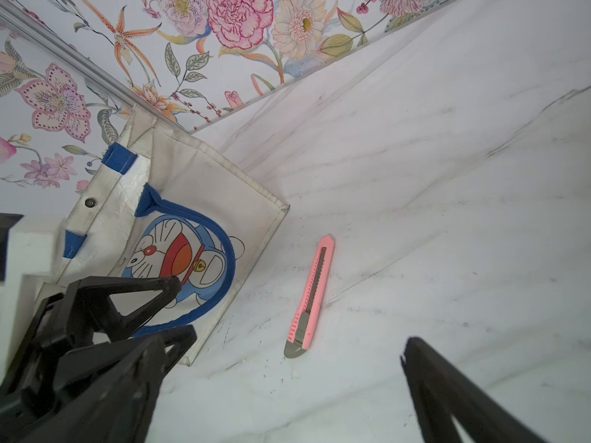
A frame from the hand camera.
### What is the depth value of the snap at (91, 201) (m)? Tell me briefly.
That's 0.358 m.

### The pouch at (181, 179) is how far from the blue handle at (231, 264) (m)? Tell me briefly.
I'd say 0.133 m.

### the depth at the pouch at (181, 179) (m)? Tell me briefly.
About 0.312 m.

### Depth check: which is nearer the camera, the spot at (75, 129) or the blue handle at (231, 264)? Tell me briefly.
The nearer one is the blue handle at (231, 264).

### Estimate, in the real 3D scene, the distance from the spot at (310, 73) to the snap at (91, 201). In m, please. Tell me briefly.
Roughly 0.472 m.

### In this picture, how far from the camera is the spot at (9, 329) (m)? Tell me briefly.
It's roughly 0.135 m from the lens.

